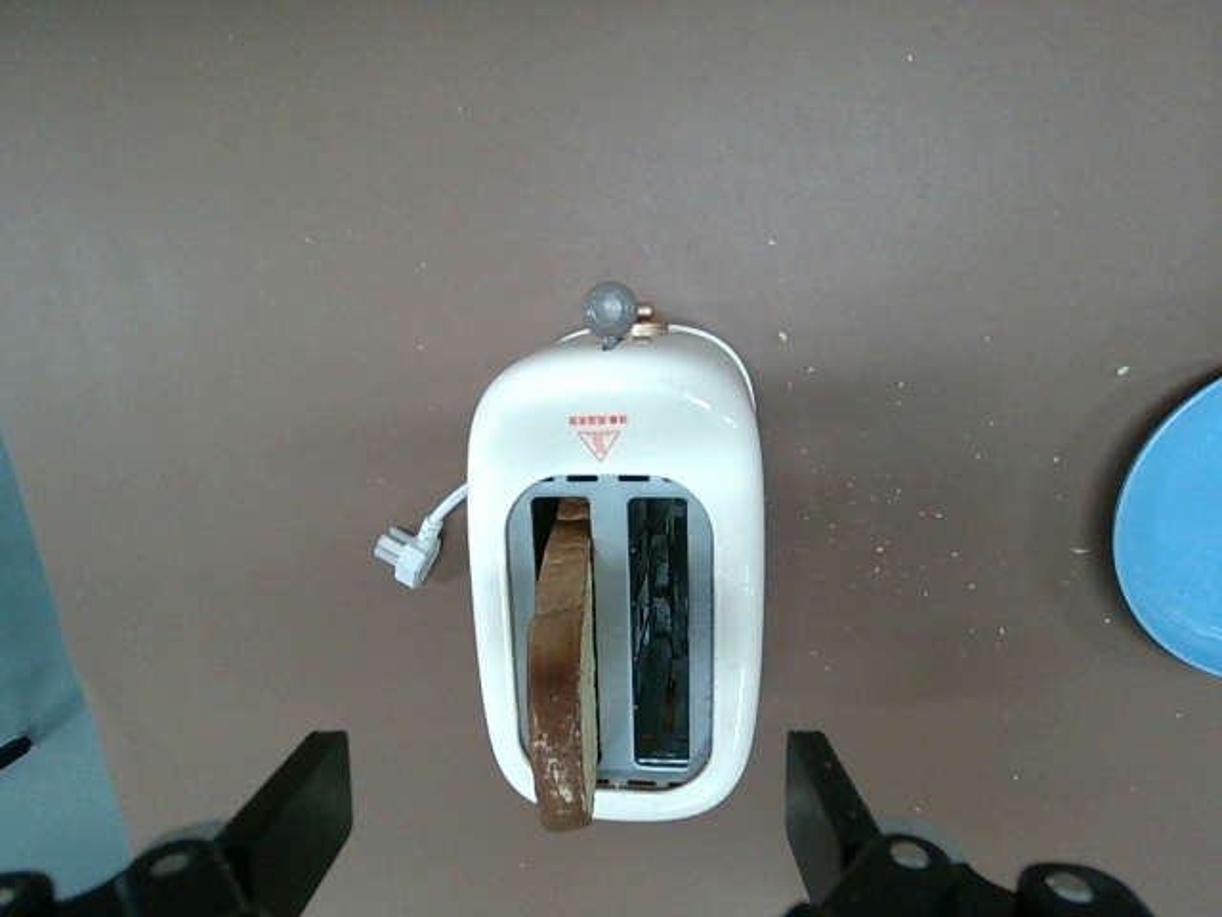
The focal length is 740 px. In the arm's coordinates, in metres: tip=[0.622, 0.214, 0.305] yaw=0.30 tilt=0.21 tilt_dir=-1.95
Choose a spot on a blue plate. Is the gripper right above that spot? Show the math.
Blue plate: at (1169, 514)
Where the gripper would land: (643, 516)
Gap right in the picture ~ 0.297 m
Gap up in the picture ~ -0.043 m
Picture right, in the arm's axes = (cos(yaw), sin(yaw)) = (cos(0.30), sin(0.30)) = (0.955, 0.296)
Picture up, in the arm's axes = (-sin(yaw), cos(yaw)) = (-0.296, 0.955)
Move = gap right * picture right + gap up * picture up = 0.297 * (0.955, 0.296) + (-0.043) * (-0.296, 0.955) = (0.296, 0.047) m
New position = tip + move = (0.622, 0.214) + (0.296, 0.047) = (0.918, 0.261) m
Distance to move = sqrt(0.296**2 + 0.047**2) = 0.300 m
Lined up (within 0.02 m)? 0.300 >= 0.02, so no
